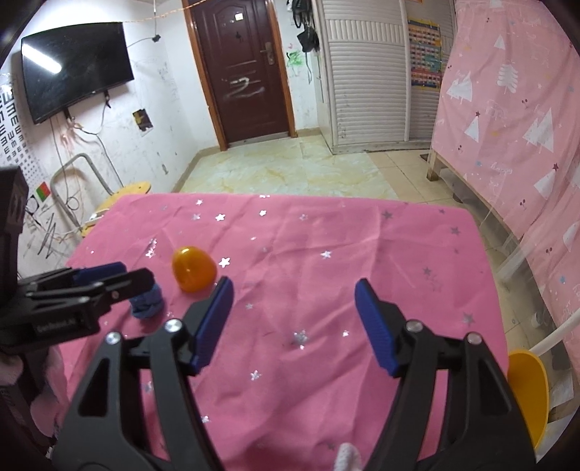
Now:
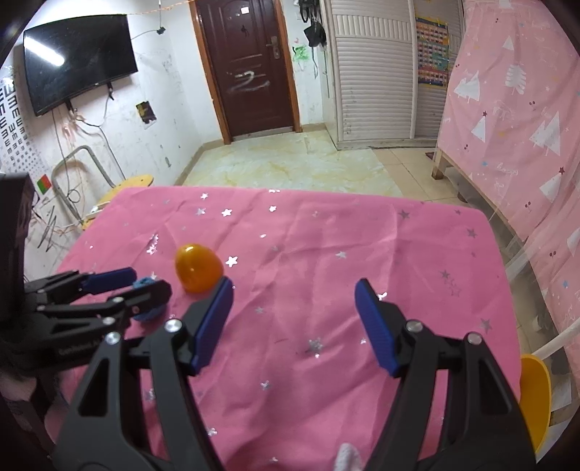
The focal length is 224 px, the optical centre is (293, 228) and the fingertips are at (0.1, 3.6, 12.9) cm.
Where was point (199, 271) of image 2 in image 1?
[194, 272]
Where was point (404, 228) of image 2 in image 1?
[387, 228]
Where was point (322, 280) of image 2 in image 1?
[307, 277]
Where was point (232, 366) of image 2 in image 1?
[224, 358]
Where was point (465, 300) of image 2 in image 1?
[447, 295]
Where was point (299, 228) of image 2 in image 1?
[287, 230]
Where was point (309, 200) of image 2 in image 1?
[297, 204]
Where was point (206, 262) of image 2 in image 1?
[200, 263]
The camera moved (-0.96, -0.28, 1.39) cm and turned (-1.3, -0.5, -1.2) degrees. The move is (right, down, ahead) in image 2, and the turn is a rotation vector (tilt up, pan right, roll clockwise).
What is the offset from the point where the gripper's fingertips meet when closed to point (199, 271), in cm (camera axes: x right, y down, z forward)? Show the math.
Same point in image 1: (194, 272)
Lens distortion: small
Corrected for the turn = (194, 272) rotated by (1.3, 0.5, 1.2) degrees = (196, 265)
Parallax in y = 265 − 271 = -6 px, too small to triangulate
Depth by eye ≈ 16.3 cm
Right of the camera ≈ -7.4 cm
Down from the camera ≈ 3.4 cm
Offset = (right, down, depth) − fingertips = (-7.4, 3.4, 16.3) − (0.1, 3.6, 12.9) = (-7.5, -0.2, 3.4) cm
Between the fingers? no
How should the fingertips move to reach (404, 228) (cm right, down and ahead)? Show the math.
Same point in image 1: (387, 228)
Lens distortion: too large to triangulate
Depth by eye ≈ 18.8 cm
Right of the camera ≈ 10.2 cm
Down from the camera ≈ 0.0 cm
Offset = (right, down, depth) − fingertips = (10.2, 0.0, 18.8) − (0.1, 3.6, 12.9) = (10.1, -3.6, 5.9) cm
Between the fingers? no
